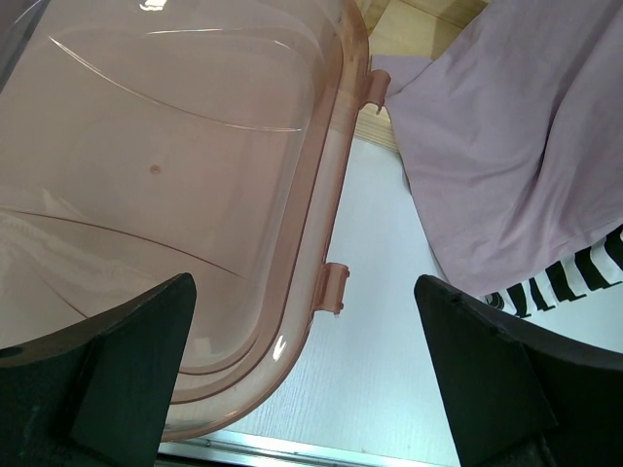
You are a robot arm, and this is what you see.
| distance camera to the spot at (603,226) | 16.0 inches |
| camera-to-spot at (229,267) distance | 14.5 inches |
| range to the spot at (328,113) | 13.6 inches |
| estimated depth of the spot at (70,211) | 13.5 inches |
